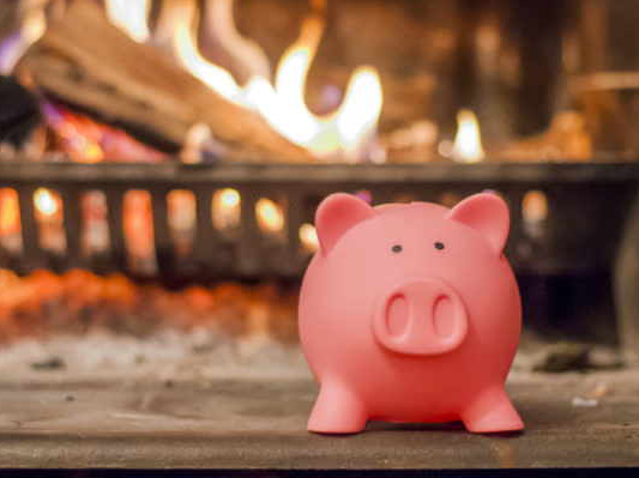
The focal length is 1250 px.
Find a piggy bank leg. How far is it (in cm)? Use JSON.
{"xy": [492, 412], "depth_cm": 57.3}
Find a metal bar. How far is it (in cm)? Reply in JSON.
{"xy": [29, 229], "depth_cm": 79.5}
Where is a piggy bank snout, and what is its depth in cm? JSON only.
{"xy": [421, 318], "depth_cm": 54.9}
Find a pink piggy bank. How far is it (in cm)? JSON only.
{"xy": [410, 315], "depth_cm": 54.9}
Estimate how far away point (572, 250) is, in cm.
80.5
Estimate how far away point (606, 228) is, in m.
0.804
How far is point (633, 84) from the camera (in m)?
0.915
